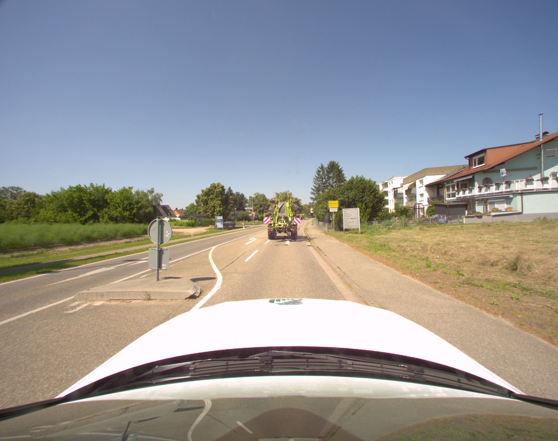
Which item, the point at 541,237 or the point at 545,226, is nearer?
the point at 541,237

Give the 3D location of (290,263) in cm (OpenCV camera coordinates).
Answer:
(26, 155, 742)

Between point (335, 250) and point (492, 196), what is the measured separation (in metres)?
23.5

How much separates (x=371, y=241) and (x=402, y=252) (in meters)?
4.39

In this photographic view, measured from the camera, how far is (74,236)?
1836 cm

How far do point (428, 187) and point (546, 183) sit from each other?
1906cm

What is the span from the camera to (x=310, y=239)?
1574 centimetres

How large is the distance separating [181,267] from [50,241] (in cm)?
1779

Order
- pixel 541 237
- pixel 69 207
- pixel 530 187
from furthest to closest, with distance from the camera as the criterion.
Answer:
pixel 69 207
pixel 530 187
pixel 541 237

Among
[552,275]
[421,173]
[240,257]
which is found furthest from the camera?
[421,173]

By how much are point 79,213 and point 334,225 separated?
66903 millimetres

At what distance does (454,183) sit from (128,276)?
3771cm

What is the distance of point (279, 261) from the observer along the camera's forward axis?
7679 mm

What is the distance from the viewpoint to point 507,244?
31.4 ft

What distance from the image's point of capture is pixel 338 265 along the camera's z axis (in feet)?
22.4

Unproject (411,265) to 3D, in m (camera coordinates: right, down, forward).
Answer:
(3.64, 1.28, 5.89)

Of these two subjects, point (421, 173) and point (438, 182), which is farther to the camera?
point (421, 173)

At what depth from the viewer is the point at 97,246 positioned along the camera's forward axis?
704 inches

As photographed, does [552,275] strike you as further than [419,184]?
No

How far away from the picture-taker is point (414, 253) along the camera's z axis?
7.73 meters

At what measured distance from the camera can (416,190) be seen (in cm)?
4239

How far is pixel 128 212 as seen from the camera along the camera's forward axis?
57606 millimetres

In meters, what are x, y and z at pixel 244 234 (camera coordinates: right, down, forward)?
(-4.22, 1.65, 22.58)
